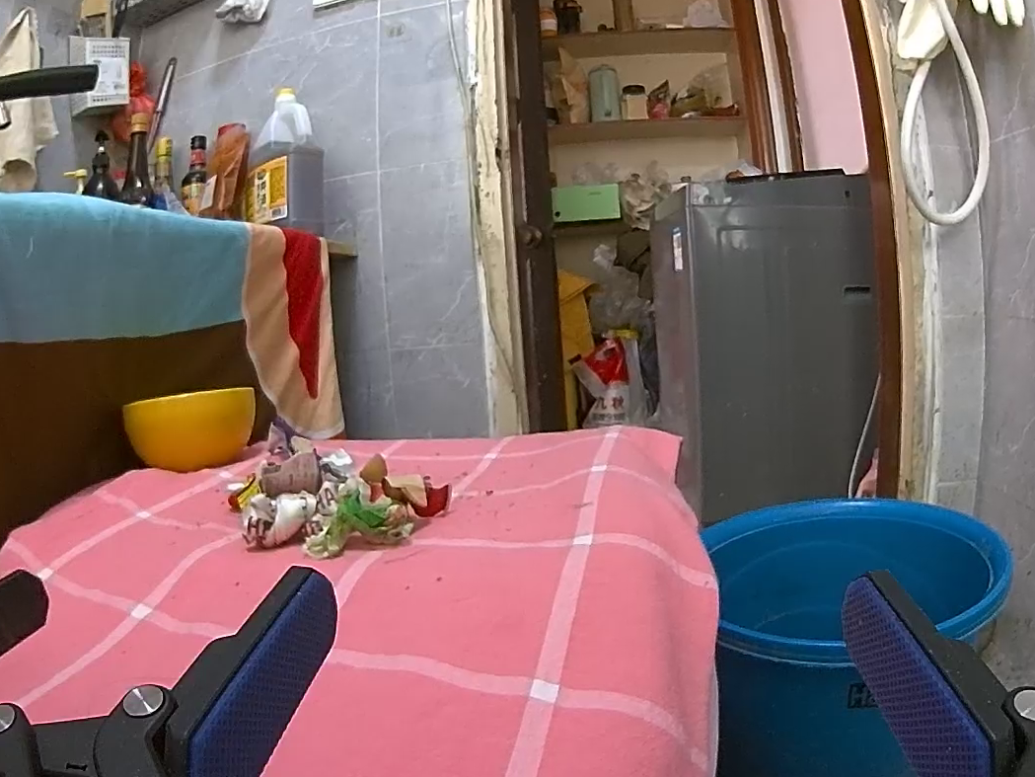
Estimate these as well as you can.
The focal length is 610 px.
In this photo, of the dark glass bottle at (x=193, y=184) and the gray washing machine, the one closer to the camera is the dark glass bottle.
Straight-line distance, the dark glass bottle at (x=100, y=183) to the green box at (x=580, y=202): 1529 mm.
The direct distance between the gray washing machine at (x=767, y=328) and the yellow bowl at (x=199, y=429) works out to 1143 mm.
